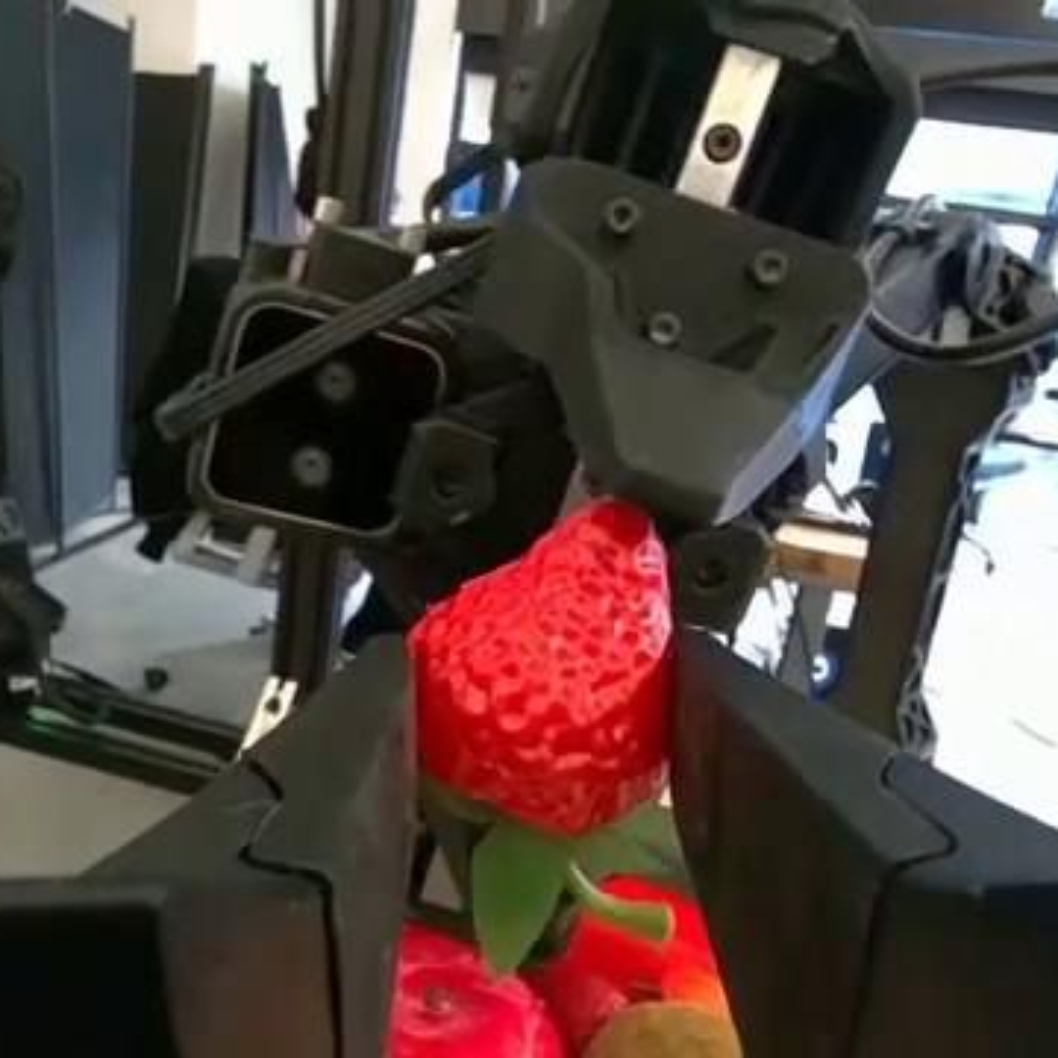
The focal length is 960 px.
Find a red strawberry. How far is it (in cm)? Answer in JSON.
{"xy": [542, 648], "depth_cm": 9.7}
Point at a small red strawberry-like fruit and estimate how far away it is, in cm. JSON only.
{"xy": [468, 1015], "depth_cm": 24.5}
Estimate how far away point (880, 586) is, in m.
0.527
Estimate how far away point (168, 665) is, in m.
2.643
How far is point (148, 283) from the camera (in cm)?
345.6
